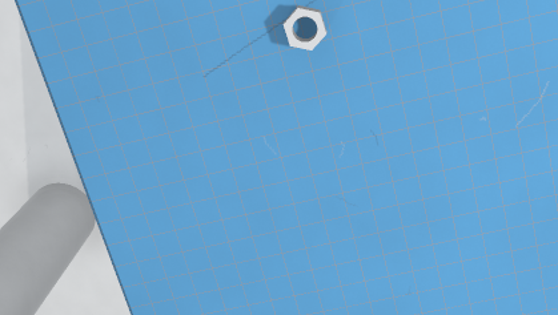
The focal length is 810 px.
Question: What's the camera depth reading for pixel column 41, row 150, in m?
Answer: about 1.050 meters

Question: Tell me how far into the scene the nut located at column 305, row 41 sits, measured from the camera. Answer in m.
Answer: about 0.344 meters

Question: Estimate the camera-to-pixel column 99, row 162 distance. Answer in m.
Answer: about 0.374 meters

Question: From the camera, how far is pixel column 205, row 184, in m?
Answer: about 0.374 meters

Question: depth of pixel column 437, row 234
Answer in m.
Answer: about 0.375 meters

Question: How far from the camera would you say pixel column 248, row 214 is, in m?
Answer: about 0.378 meters

